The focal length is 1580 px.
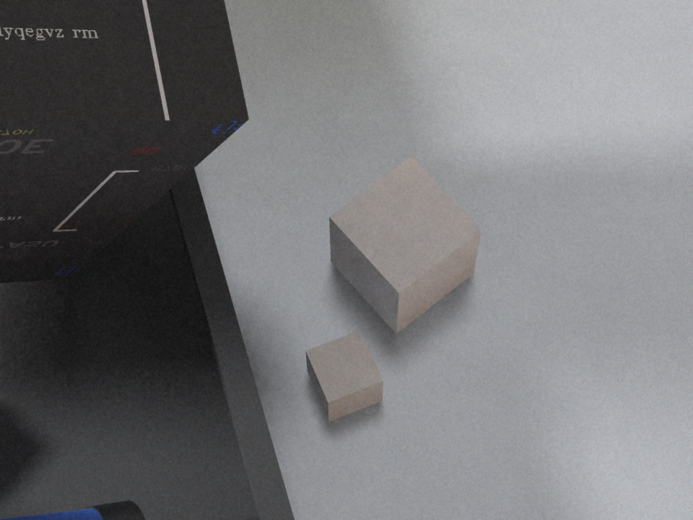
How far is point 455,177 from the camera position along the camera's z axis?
2.462 ft

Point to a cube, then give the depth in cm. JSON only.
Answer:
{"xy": [403, 244], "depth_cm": 68.4}

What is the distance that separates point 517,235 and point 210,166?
14.9 cm

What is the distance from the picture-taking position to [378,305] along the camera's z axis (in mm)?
712

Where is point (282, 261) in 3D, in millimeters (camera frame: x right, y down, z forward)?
(-30, 1, 733)

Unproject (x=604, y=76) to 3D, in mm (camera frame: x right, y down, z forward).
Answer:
(126, -90, 773)

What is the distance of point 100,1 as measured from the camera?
1.831ft

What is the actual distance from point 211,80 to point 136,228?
0.592 ft

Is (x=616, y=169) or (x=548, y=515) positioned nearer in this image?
(x=548, y=515)

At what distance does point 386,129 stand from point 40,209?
203mm

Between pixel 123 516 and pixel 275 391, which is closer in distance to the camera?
pixel 123 516

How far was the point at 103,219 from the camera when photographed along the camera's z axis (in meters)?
0.65

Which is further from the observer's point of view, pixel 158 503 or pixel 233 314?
pixel 158 503

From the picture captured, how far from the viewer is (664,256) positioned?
733 millimetres

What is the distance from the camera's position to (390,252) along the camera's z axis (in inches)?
26.88

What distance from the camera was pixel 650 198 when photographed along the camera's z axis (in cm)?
74.5

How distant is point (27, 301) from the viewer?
2.368ft

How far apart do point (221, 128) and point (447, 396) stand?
19.2 cm
